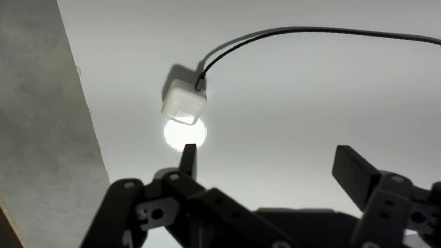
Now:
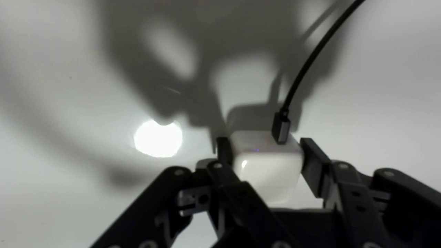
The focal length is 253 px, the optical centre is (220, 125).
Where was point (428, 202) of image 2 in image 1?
on the gripper
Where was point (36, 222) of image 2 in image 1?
[124, 140]
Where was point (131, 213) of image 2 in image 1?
on the gripper
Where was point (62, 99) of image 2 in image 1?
[147, 79]
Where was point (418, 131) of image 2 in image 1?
[337, 113]
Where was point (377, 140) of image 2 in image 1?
[310, 116]
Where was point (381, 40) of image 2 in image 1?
[303, 60]
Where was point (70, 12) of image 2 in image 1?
[156, 43]
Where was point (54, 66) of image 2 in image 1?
[146, 64]
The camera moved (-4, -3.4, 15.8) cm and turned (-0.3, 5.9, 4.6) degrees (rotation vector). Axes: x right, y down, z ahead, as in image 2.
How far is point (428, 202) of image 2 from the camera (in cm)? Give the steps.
Same point in image 1: it moves with the camera, so can't triangulate
Depth by eye ≈ 9.8 cm
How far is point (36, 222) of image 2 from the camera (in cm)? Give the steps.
Same point in image 1: (124, 140)
Lens distortion: small
Without the rotation = (124, 140) rotated by (0.3, -5.9, -4.6) degrees = (95, 148)
Parallax in y = 148 - 222 = -74 px
Pixels from centre = 148 - 125 = 23 px
Depth = (focal length × move down - pixels from centre × move ahead) / parallax = (253 × (-3.4) - 23 × 15.8) / (-74) = (-860.2 - 363.4) / (-74) = -1223.6 / (-74) = 16.5 cm
